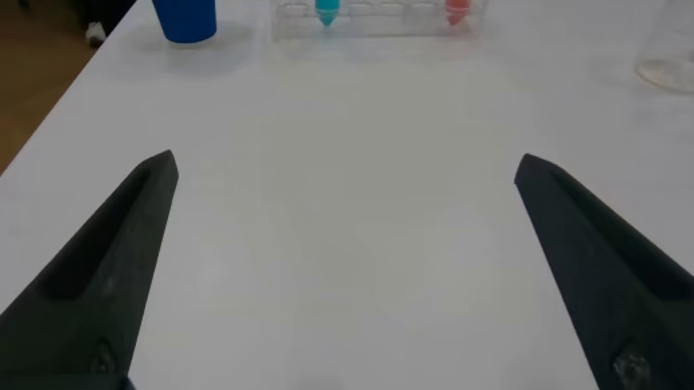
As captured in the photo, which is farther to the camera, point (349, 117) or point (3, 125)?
point (3, 125)

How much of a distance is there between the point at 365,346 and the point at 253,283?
76 millimetres

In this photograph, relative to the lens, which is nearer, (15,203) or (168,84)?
(15,203)

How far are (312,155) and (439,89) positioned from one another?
0.157 meters

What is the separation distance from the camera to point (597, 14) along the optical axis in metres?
0.567

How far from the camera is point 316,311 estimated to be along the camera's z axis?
0.823 feet

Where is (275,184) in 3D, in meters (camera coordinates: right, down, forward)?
(-0.054, -0.008, 0.321)

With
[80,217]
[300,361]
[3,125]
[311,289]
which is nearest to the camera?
[300,361]

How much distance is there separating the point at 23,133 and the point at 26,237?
61.13 inches

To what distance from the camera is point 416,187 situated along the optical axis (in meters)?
0.326

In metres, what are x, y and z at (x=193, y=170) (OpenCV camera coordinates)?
(-0.119, -0.019, 0.327)

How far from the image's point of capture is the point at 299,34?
49.7 cm

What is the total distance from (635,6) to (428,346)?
58.8 cm

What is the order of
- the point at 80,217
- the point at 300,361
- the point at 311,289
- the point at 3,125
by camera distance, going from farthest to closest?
the point at 3,125 → the point at 80,217 → the point at 311,289 → the point at 300,361

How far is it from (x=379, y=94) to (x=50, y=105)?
170.6 cm

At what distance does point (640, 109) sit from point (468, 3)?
20.0 cm

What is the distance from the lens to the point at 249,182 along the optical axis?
32.2 cm

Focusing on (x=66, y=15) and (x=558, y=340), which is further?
(x=66, y=15)

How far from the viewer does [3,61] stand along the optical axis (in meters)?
1.831

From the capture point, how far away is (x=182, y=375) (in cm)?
22.0

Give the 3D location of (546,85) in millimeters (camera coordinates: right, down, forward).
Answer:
(195, -108, 438)

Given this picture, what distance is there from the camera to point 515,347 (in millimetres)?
243

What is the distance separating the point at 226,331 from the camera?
0.783ft
